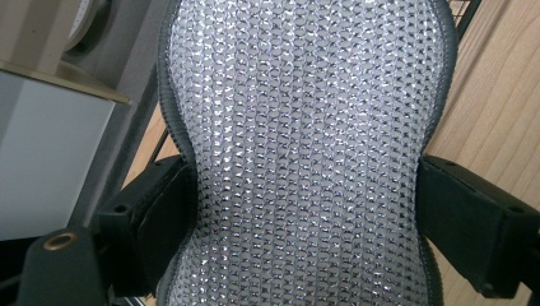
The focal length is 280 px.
What's farther from the viewpoint: pixel (x=143, y=153) or pixel (x=83, y=58)? Answer in a sentence.
Comparing pixel (x=143, y=153) with pixel (x=83, y=58), the object at greater depth is pixel (x=83, y=58).

how far away is pixel (x=501, y=50) from the camera in this shot
Answer in millimeters. Answer in a sentence.
The estimated depth of pixel (x=501, y=50) from the camera is 211 mm.

If I drew a straight line from pixel (x=143, y=153) to pixel (x=227, y=253), how long would it be (millimeters)? Answer in a sentence.
The straight-line distance between pixel (x=143, y=153) and pixel (x=227, y=253) is 348 mm.

Figure out whether pixel (x=227, y=253) or pixel (x=150, y=52) is nearer the camera. Answer in a sentence.
Between pixel (x=150, y=52) and pixel (x=227, y=253), the lens is nearest to pixel (x=227, y=253).

What's the distance from my viewpoint to pixel (x=526, y=94) (millimeters)? Answer in a sentence.
The distance from the camera to pixel (x=526, y=94) is 201 mm.

How far off is pixel (x=150, y=52) from pixel (x=526, y=94) (millimeters)? Answer in a sentence.
Pixel (x=526, y=94) and pixel (x=150, y=52) sit about 1386 mm from each other.

How far from the camera would you say pixel (x=268, y=168) is (millimeters)? Answer in a sentence.
The camera's distance to pixel (x=268, y=168) comes out to 81 mm.

